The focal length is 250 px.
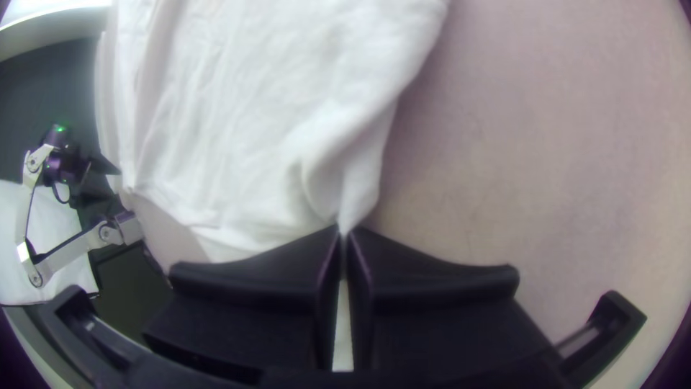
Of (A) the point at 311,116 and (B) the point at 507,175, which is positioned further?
(A) the point at 311,116

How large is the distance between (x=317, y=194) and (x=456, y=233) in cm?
6.3

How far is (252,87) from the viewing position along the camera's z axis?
0.123 meters

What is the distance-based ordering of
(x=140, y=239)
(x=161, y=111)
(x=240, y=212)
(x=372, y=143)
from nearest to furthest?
(x=372, y=143) → (x=240, y=212) → (x=161, y=111) → (x=140, y=239)

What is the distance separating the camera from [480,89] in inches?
2.97

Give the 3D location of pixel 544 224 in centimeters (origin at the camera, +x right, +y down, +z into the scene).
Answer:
(7.9, 2.4, 7.3)

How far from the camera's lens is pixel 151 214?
0.313 m

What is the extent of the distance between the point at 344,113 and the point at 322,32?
0.125ft

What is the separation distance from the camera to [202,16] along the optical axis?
13.2 centimetres

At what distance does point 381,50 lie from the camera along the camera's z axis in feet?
0.284

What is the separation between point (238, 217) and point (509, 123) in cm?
16.0

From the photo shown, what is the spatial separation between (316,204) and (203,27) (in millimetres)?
147

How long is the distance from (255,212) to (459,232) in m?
0.113

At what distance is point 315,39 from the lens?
0.100 m

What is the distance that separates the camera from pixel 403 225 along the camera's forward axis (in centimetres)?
10.4

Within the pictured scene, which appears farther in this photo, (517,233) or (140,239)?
(140,239)

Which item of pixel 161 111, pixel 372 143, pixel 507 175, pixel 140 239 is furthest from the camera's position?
pixel 140 239

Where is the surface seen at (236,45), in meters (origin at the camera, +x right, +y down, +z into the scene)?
(-0.063, -0.069, 0.120)

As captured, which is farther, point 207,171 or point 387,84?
point 207,171

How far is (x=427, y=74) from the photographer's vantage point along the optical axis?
0.272 feet

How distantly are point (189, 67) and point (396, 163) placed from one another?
167 mm

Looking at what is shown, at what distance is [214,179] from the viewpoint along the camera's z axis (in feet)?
0.521

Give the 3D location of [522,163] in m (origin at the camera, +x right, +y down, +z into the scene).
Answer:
(0.064, 0.000, 0.074)
